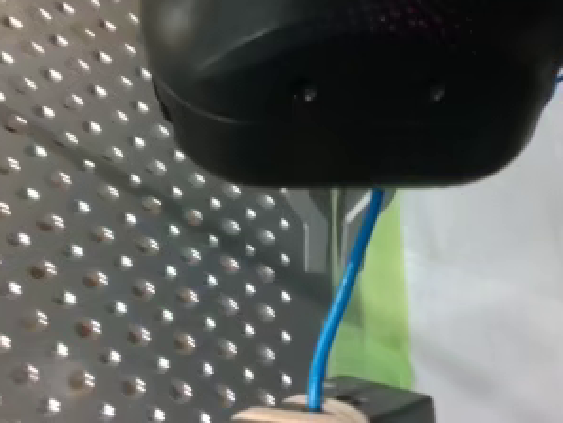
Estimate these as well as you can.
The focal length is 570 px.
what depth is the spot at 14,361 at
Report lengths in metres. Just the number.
0.208
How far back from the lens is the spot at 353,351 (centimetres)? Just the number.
28.9
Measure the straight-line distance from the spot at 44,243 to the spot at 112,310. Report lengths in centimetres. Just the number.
3.8
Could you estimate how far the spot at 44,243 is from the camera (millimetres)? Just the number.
230
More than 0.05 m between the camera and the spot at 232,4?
Yes
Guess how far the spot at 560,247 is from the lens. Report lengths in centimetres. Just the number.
44.7
